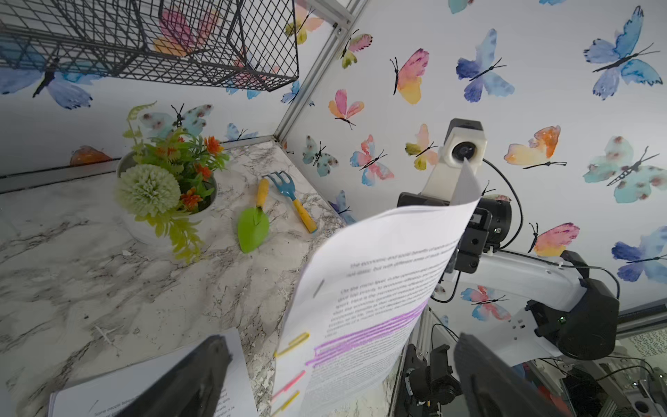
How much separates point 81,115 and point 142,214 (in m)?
0.22

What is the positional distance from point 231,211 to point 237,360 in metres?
0.29

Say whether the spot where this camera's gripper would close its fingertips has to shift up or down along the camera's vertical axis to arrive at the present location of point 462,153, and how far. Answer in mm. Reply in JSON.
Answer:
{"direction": "up", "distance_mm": 104}

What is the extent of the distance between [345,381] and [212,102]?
58.5 centimetres

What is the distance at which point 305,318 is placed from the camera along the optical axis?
12.8 cm

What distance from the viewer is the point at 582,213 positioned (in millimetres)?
584

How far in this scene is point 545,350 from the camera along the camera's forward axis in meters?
0.36

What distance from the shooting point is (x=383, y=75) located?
682 mm

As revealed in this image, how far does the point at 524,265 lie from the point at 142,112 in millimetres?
679

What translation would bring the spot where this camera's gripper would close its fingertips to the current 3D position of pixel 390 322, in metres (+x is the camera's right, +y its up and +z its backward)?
(0.041, -0.027, -0.081)

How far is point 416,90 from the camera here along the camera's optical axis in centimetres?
65.8

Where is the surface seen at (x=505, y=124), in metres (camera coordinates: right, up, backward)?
(0.433, 0.211, -0.598)

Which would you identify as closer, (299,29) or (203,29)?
(203,29)

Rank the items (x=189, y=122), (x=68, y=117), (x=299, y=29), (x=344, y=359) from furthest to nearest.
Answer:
(x=299, y=29) > (x=189, y=122) > (x=68, y=117) > (x=344, y=359)

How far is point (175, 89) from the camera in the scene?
452 mm

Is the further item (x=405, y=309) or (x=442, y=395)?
(x=442, y=395)

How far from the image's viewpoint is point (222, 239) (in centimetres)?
49.0

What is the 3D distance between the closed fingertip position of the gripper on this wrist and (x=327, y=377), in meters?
0.11

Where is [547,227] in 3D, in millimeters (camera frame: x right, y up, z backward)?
(563, -37, -624)

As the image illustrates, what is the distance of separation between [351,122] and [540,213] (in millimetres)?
585

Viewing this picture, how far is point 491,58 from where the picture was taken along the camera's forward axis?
57.2 cm

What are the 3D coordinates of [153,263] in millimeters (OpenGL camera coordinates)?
(-306, -79, -388)

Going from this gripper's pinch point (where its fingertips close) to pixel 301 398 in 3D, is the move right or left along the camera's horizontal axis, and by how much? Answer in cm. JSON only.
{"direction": "left", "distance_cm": 2.8}

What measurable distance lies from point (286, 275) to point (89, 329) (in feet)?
1.03

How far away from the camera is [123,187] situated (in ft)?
0.92

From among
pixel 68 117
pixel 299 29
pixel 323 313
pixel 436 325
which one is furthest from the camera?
pixel 436 325

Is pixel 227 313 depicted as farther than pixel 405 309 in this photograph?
Yes
